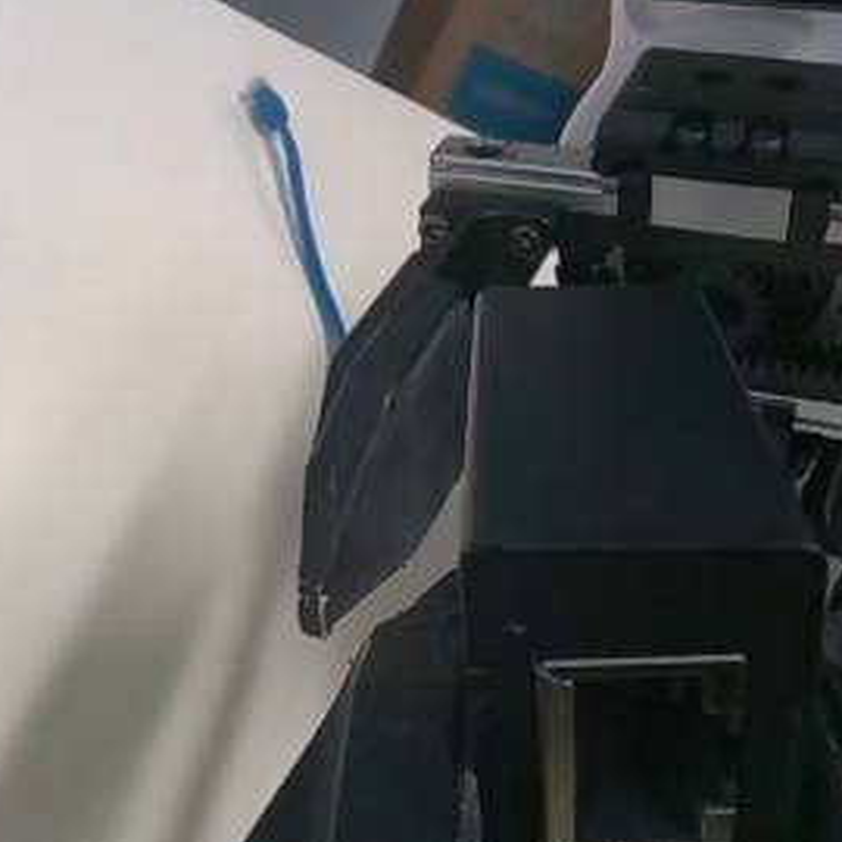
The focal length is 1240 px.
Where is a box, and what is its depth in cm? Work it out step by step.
Location: (628, 796)
Edges: (472, 757), (799, 757)
Size in the image = 799 - 472 = 327 px
True size ≈ 2.0 cm
Depth = focal length × true size / size in the image = 1240 × 2.0 / 327 = 7.6 cm
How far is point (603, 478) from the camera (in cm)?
7.8
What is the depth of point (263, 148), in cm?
45.2
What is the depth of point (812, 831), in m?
0.075
